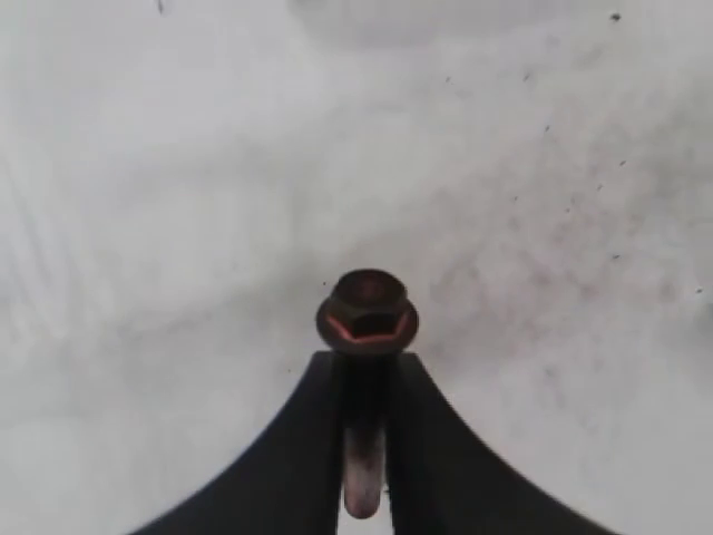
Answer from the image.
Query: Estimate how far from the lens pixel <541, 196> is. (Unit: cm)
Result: Around 26.2 centimeters.
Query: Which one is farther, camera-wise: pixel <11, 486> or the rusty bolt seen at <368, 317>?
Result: Pixel <11, 486>.
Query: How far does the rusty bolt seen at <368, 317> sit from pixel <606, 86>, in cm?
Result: Around 23.1 centimeters.
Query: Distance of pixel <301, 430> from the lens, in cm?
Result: Around 8.3 centimeters.
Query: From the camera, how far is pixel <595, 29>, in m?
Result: Around 0.273 meters.
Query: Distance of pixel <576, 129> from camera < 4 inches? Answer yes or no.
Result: No.
